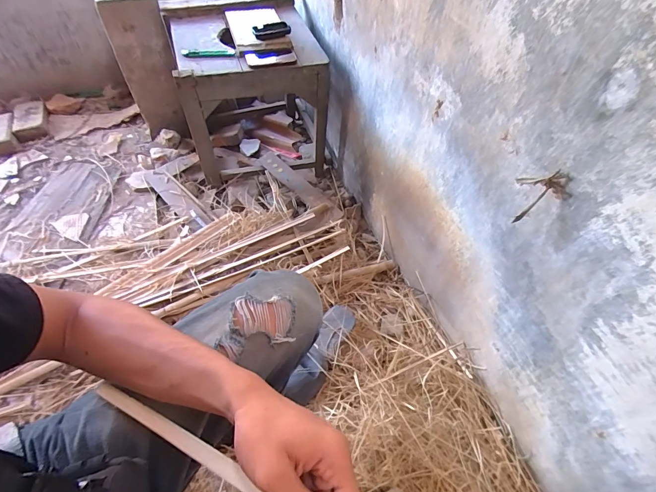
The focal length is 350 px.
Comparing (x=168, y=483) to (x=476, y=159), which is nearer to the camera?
(x=168, y=483)

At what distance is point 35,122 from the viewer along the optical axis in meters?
1.43

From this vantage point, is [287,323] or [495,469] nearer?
[287,323]

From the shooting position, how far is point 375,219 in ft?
3.71

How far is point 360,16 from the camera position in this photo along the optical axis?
85.8 cm

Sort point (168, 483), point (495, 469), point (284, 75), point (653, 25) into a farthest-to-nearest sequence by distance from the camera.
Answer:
point (284, 75), point (495, 469), point (168, 483), point (653, 25)

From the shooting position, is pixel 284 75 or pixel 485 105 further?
pixel 284 75

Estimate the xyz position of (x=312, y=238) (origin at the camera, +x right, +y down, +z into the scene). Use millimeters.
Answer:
(-47, -23, 1061)

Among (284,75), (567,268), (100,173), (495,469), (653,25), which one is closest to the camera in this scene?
(653,25)

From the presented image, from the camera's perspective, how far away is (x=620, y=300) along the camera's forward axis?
1.436 feet

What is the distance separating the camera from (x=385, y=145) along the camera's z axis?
0.92m

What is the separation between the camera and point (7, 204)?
1190 mm

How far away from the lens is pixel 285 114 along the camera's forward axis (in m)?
1.51

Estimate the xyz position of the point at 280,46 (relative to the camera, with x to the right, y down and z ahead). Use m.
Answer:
(-0.143, -0.599, 1.045)

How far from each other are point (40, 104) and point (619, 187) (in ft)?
6.65

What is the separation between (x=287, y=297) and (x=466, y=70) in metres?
0.48

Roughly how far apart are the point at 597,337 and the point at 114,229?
1252 millimetres

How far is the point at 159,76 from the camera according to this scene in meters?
1.30

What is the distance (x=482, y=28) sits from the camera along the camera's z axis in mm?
521

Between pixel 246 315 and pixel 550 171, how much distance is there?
44.8 centimetres

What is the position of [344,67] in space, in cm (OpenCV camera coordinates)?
(4.8, -51.5, 100.4)

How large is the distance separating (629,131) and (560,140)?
8.4cm

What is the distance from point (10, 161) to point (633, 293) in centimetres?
186.0
